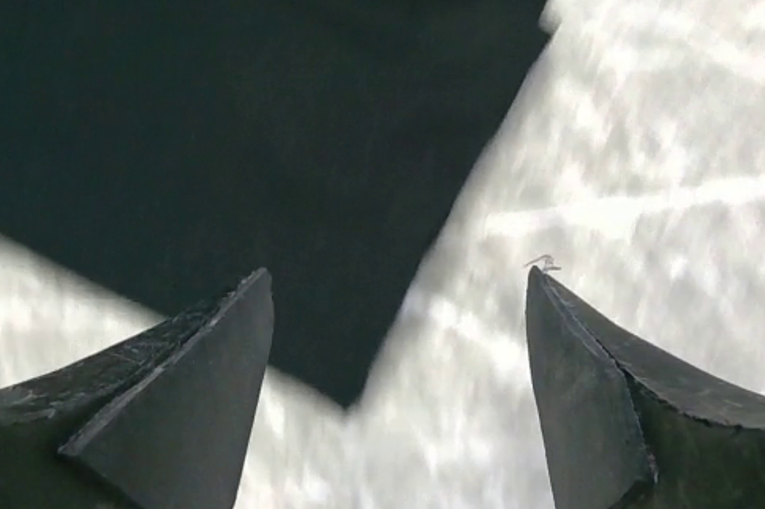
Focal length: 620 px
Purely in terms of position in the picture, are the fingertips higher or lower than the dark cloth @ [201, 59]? The fingertips are lower in the picture.
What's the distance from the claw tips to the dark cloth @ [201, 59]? I estimate 21.1 cm.
